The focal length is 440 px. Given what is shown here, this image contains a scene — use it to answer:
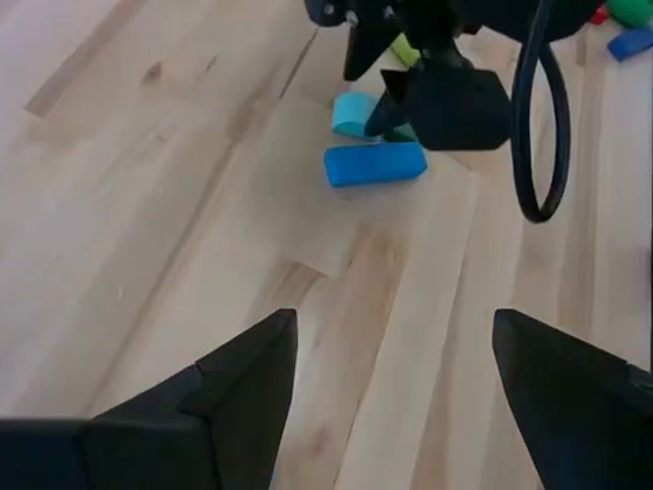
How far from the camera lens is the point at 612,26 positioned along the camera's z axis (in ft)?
1.670

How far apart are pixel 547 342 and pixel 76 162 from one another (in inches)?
11.21

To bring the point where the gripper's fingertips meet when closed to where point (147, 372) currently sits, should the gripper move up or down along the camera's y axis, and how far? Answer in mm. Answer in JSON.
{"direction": "down", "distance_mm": 50}

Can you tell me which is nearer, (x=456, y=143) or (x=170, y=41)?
(x=456, y=143)

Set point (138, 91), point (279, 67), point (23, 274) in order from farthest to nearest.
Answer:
point (279, 67) > point (138, 91) > point (23, 274)

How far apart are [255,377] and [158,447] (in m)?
0.029

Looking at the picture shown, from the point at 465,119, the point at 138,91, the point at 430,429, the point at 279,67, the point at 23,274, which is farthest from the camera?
the point at 279,67

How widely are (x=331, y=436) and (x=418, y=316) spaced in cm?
9.9

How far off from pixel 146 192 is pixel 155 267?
0.049m

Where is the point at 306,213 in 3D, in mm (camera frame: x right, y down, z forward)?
(-13, -22, 309)

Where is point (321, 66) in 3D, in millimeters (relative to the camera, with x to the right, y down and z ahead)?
(-3, -145, 359)

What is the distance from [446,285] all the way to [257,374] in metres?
0.263

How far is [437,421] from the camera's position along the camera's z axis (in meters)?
0.281

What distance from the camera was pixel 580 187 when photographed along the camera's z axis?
1.298 feet

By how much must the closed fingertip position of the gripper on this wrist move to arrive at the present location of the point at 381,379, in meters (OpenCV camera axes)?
(0.018, 0.066, 0.173)

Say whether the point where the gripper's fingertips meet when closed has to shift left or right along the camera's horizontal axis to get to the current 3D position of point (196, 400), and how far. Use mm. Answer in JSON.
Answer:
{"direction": "left", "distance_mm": 36}

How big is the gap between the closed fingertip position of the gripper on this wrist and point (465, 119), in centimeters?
14.9

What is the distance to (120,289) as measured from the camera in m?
0.260

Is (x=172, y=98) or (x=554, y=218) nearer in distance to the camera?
(x=172, y=98)

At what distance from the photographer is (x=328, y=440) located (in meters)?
0.260

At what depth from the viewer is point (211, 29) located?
0.342m

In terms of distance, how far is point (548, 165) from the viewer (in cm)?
39.4

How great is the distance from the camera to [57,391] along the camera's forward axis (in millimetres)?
234

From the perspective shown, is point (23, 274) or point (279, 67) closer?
point (23, 274)

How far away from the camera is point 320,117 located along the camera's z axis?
0.341 meters

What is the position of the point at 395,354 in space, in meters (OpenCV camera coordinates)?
(0.046, 0.073, 0.290)
